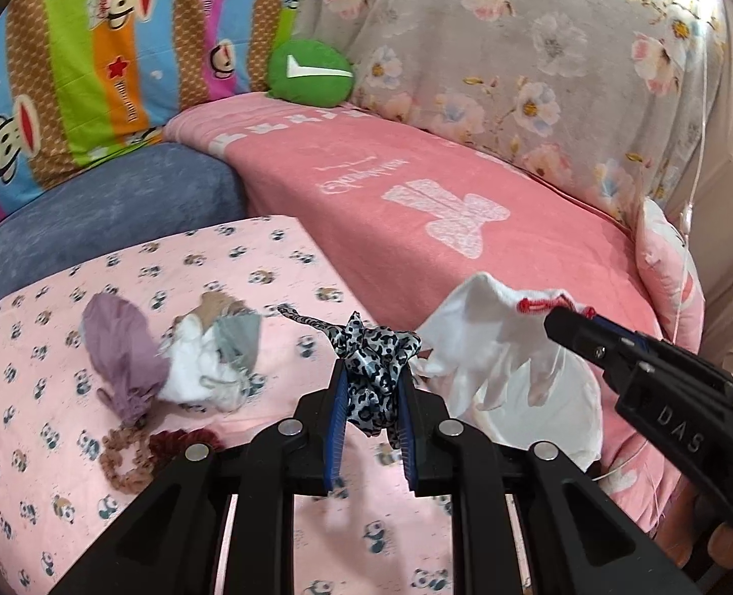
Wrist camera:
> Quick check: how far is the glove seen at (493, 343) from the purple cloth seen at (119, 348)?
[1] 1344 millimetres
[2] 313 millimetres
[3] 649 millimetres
[2]
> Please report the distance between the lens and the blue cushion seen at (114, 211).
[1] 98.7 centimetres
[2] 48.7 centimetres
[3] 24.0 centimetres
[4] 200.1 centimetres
[2]
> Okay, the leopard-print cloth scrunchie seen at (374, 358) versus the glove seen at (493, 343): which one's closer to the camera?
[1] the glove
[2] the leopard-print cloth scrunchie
[2]
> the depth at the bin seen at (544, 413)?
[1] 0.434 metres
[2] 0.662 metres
[1]
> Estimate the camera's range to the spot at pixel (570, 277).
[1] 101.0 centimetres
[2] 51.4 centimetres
[2]
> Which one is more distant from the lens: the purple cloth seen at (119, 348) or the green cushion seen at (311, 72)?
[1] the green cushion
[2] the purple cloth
[1]
